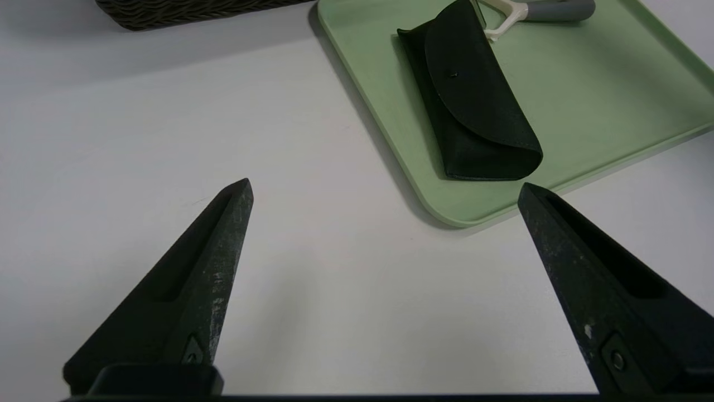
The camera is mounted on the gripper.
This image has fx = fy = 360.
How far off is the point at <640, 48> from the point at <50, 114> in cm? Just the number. 57.1
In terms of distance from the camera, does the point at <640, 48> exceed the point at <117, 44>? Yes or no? Yes.
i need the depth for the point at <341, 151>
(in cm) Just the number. 28.5
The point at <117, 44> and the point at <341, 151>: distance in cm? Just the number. 21.1
